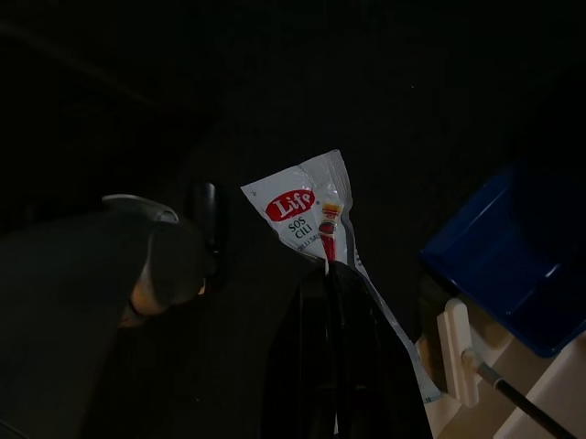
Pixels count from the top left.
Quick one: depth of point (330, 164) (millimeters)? Estimated at 132 millimeters.
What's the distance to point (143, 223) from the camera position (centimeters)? Roughly 24.9 centimeters.
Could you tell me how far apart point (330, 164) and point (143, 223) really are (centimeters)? Around 16.6 centimeters.
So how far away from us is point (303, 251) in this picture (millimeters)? 123 millimeters or so.
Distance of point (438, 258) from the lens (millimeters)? It's roughly 608 millimeters from the lens.
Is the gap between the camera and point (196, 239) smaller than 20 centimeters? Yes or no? No.
